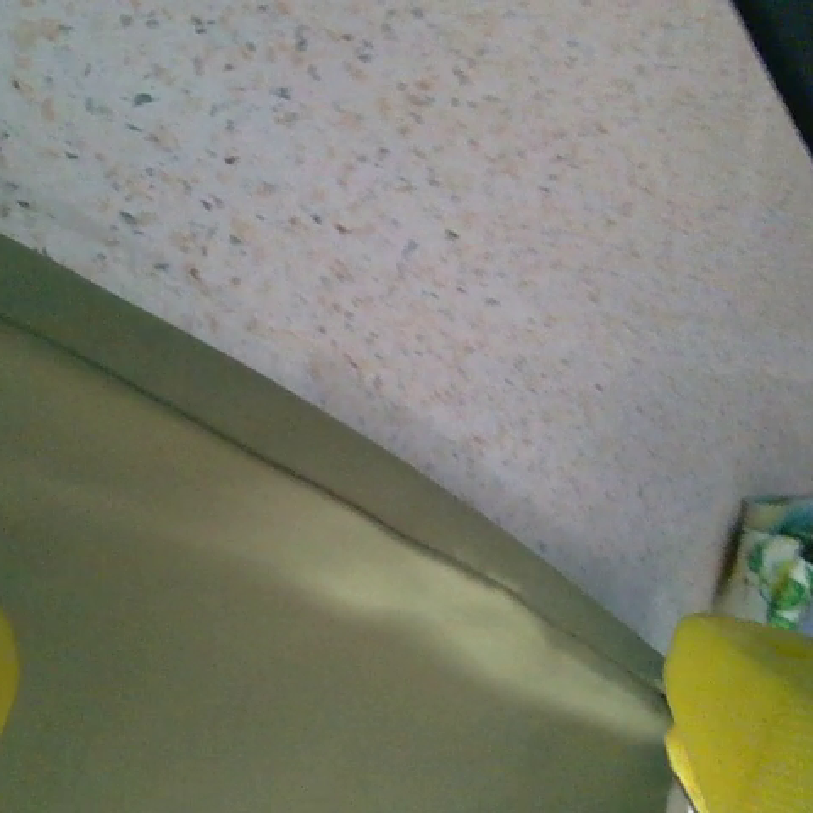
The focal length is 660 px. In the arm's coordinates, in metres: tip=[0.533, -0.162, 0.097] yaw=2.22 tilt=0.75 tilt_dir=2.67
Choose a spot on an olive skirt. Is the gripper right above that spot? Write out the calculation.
Olive skirt: at (160, 610)
Where the gripper would land: (120, 508)
Gap right in the image ≈ 0.009 m
Gap up in the image ≈ -0.028 m
Image right, in the arm's axes = (cos(yaw), sin(yaw)) = (cos(2.22), sin(2.22)) = (-0.605, 0.797)
Image up, in the arm's axes = (-sin(yaw), cos(yaw)) = (-0.797, -0.605)
Move = gap right · image right + gap up · image up = 0.009 · (-0.605, 0.797) + (-0.028) · (-0.797, -0.605) = (0.017, 0.024) m
Target = tip + move = (0.533, -0.162) + (0.017, 0.024) = (0.550, -0.138) m
Distance to move = √(0.017² + 0.024²) = 0.029 m
Lined up (within 0.02 m)? 0.029 ≥ 0.02, so no
